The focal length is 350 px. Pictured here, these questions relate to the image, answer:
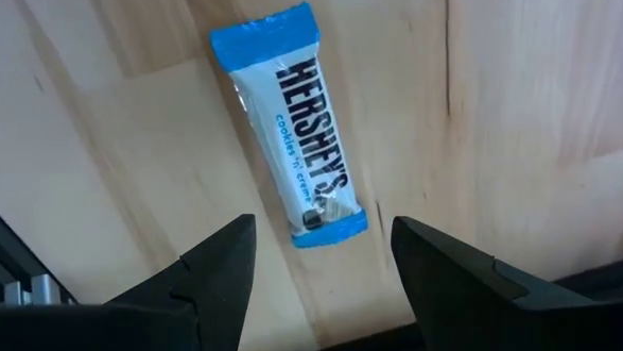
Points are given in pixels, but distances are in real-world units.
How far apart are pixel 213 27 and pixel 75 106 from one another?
0.179 ft

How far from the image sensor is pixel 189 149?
12.8cm

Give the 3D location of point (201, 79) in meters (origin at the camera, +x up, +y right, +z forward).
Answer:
(0.033, -0.037, 0.116)

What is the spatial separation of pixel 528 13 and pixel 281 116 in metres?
0.094

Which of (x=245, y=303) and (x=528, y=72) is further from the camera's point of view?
(x=528, y=72)

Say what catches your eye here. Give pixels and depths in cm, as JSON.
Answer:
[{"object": "blue-and-white candy bar", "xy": [294, 135], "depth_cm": 12.1}]

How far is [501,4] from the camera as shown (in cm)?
11.9

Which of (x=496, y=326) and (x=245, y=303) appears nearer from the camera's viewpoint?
(x=496, y=326)

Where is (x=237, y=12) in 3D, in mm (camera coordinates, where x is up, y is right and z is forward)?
(51, -23, 107)

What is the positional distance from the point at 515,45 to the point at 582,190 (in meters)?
0.090

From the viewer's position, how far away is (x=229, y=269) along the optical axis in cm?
7.6

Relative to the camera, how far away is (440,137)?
0.142m

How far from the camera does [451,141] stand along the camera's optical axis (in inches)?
5.67

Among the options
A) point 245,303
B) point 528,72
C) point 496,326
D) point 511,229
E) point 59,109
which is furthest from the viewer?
point 511,229

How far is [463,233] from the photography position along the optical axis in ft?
0.564

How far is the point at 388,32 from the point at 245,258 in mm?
87

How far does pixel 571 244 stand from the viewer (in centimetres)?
18.8

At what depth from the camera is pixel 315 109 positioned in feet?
0.386
